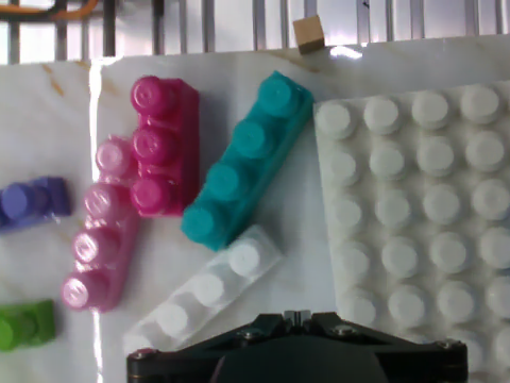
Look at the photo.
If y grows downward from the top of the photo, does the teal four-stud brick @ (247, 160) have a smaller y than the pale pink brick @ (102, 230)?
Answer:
yes
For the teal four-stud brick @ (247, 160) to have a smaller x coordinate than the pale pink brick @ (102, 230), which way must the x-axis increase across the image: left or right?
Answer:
left
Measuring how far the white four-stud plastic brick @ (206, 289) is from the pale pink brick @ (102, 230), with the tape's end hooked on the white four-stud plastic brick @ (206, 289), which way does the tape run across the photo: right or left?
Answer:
left
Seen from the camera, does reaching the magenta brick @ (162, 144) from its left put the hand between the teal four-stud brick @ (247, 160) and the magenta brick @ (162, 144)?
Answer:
no
